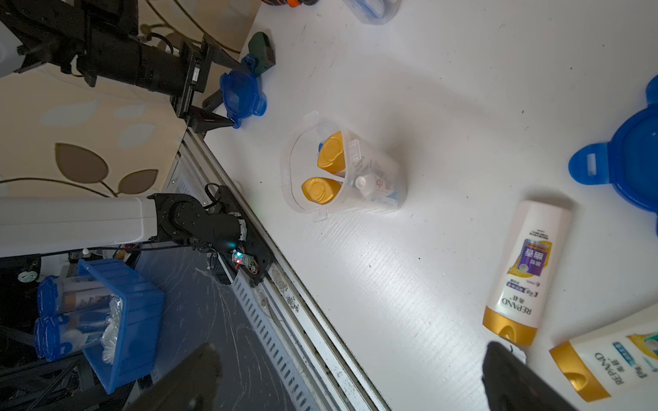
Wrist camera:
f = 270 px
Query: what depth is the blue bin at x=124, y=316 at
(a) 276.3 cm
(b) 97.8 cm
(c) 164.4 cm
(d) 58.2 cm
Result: (d)
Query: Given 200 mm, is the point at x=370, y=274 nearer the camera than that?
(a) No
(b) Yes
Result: (a)
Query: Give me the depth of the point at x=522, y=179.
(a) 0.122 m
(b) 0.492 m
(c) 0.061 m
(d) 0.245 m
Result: (d)
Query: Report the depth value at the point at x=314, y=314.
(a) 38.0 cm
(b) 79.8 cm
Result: (a)
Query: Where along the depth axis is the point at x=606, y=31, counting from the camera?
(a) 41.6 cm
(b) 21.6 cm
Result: (b)
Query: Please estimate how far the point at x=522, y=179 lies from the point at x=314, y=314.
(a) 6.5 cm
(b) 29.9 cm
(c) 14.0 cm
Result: (b)
